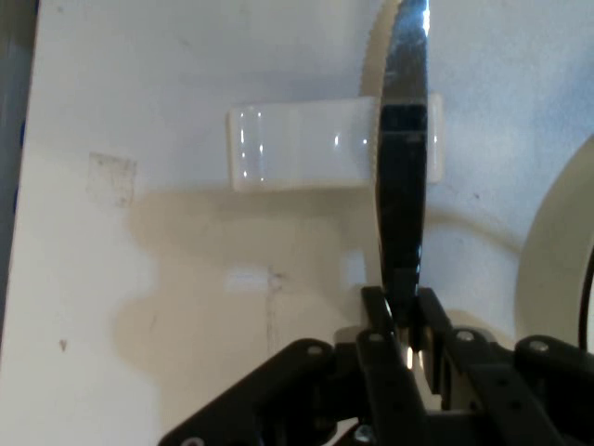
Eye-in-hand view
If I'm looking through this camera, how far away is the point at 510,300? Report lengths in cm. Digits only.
20.8
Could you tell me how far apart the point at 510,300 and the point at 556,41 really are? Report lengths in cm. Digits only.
9.3
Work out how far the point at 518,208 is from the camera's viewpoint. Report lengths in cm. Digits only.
20.4
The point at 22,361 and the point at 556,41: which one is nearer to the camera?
point at 556,41
